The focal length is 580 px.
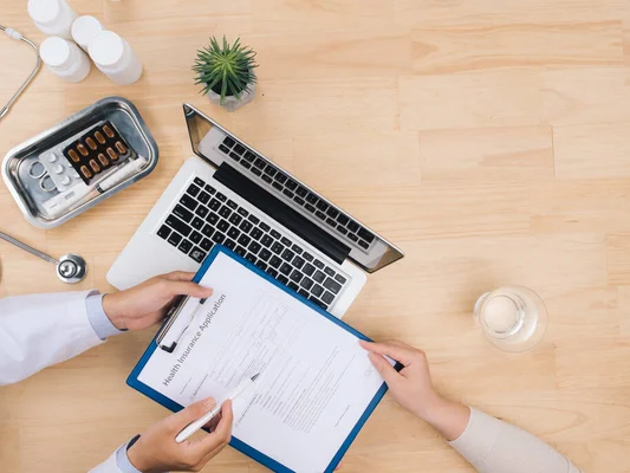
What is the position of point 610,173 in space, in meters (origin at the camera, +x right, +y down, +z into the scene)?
(0.49, -0.10, 0.94)

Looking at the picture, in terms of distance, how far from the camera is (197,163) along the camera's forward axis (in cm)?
92

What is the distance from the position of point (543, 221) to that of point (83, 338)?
751 millimetres

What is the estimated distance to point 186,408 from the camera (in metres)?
0.78

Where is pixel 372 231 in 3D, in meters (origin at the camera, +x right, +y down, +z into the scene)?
(0.09, -0.01, 0.86)

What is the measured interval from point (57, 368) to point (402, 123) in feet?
2.25

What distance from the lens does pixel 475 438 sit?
90 cm

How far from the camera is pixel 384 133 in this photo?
94 cm

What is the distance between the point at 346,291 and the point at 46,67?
602 mm

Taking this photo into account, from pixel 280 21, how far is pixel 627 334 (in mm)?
767

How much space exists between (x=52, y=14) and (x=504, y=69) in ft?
2.28

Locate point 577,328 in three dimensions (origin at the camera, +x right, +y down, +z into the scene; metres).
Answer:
(0.43, 0.15, 0.94)

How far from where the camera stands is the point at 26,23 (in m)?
0.94

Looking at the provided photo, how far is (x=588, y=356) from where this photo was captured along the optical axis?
0.94 m

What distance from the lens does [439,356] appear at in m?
0.94

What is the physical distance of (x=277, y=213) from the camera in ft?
2.92

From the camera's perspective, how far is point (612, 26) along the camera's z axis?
0.94 metres

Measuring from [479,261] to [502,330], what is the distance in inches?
4.7
